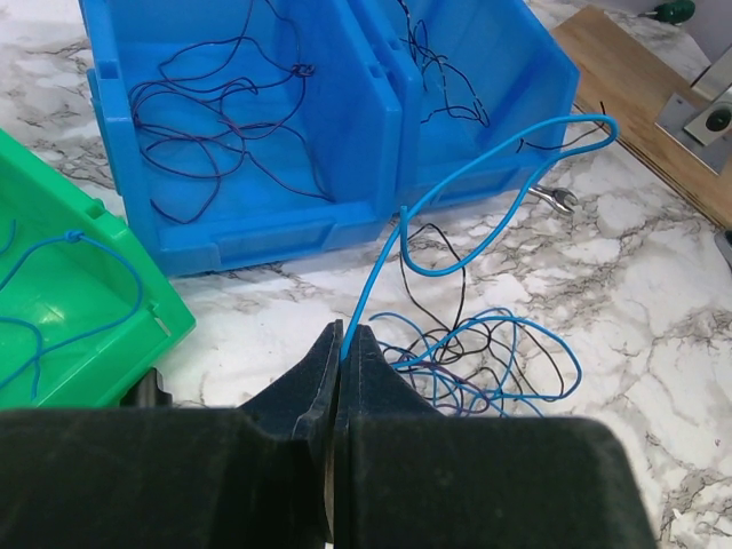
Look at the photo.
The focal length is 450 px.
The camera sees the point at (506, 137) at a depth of 15.1 in.
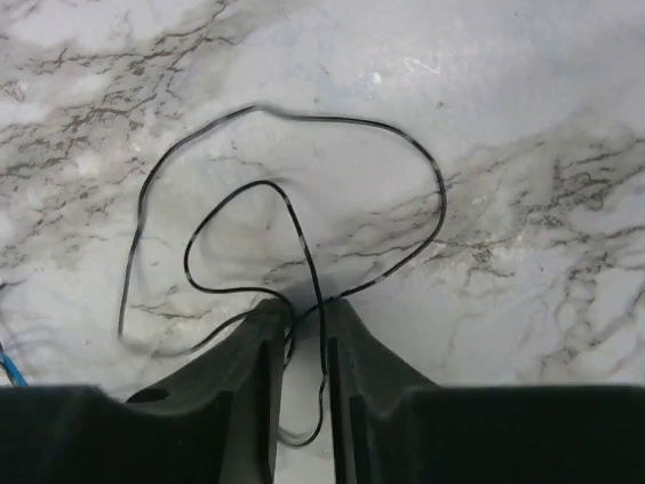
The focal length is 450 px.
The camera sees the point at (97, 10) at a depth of 5.3 in.
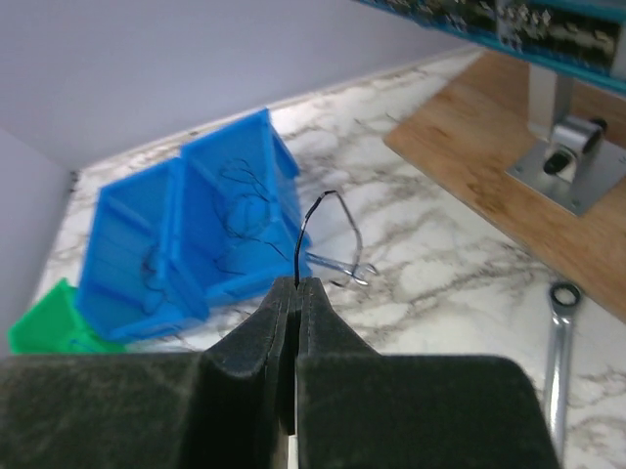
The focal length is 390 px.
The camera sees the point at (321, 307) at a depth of 4.3 in.
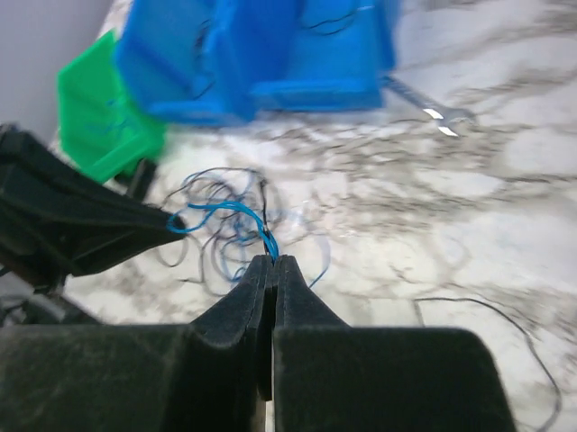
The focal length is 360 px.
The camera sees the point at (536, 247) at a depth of 11.4 in.
